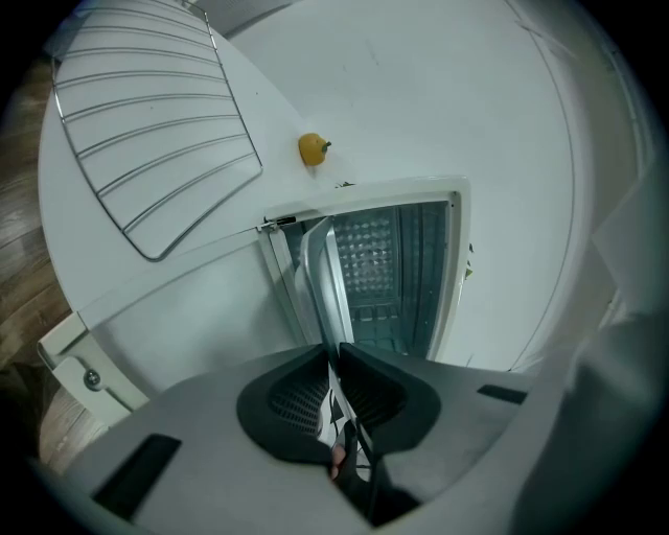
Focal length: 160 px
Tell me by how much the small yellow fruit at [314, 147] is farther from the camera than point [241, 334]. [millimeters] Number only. 230
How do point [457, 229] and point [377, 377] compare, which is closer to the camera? point [377, 377]
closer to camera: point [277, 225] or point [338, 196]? point [338, 196]
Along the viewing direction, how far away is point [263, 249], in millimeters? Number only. 178
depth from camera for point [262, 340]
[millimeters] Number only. 183
